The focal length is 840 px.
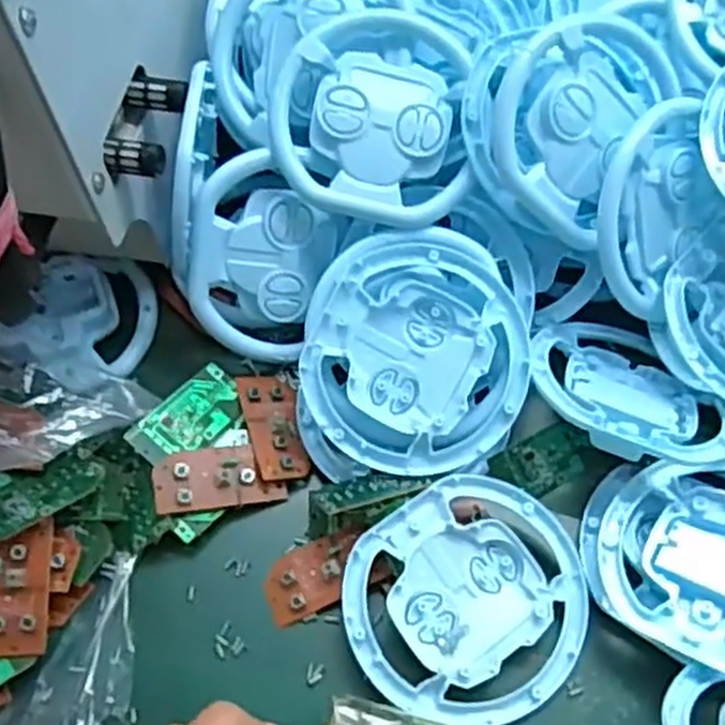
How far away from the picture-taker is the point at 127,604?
0.38 m

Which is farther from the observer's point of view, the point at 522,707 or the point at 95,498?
the point at 95,498

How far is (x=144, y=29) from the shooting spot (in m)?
0.41

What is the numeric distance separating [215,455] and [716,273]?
267mm

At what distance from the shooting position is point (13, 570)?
37.1cm

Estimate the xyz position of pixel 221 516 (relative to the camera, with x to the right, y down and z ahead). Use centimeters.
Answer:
(-6.6, 7.3, 39.8)

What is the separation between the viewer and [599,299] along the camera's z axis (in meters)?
0.43

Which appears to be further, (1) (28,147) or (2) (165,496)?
(2) (165,496)

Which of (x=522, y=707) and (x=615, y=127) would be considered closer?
(x=522, y=707)

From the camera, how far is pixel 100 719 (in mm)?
354

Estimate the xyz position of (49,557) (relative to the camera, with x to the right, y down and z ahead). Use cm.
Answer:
(-13.8, 8.6, 37.6)

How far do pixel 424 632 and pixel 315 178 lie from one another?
0.706 ft

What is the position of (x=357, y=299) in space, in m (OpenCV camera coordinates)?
(-0.002, -0.030, 0.399)

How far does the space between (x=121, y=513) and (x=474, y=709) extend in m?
0.18

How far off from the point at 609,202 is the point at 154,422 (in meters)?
0.24

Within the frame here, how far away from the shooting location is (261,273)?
1.381 feet

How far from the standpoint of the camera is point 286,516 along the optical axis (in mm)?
401

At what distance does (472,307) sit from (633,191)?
94mm

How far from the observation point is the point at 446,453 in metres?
0.39

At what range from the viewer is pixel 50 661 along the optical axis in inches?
14.51

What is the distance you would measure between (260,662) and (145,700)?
5.1cm
